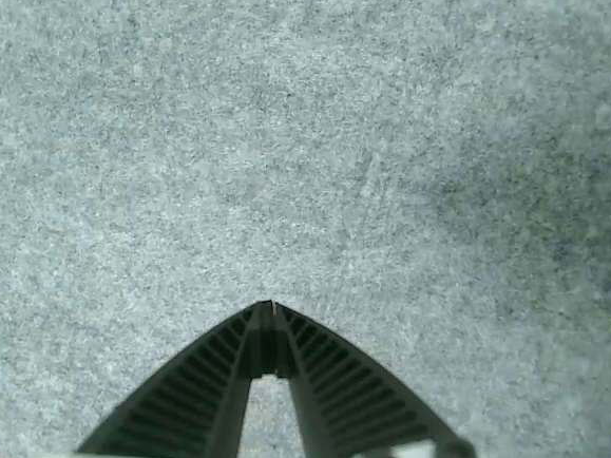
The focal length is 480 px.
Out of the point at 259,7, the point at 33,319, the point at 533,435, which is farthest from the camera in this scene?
the point at 33,319

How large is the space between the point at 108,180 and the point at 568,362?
25.8 cm

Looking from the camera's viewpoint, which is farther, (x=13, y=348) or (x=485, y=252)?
(x=13, y=348)

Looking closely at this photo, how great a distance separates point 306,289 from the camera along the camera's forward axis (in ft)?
0.822

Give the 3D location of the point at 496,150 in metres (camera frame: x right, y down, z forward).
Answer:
(0.093, -0.038, 0.234)

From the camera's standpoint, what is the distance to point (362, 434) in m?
0.083

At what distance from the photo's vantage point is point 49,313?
0.278 meters

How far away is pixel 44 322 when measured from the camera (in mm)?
278

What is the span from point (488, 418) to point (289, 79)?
0.647 ft

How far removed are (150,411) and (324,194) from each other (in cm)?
17.3

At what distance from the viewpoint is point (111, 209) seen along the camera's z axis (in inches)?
10.68

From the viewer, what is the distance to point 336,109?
0.810 feet

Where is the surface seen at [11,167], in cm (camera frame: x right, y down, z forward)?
(-17.5, -3.7, 28.3)

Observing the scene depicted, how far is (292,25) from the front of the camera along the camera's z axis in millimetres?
251

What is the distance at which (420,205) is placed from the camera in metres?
0.240

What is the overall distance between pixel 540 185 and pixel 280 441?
0.609 ft

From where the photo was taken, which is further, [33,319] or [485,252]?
[33,319]

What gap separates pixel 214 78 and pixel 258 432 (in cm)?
19.2

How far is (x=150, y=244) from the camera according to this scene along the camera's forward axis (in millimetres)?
267

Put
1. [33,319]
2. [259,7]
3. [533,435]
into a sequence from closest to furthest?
1. [533,435]
2. [259,7]
3. [33,319]

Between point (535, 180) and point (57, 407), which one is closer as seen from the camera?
point (535, 180)

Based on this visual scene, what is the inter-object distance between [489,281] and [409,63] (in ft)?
0.375

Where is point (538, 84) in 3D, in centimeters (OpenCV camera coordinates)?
(11.1, -6.9, 22.9)
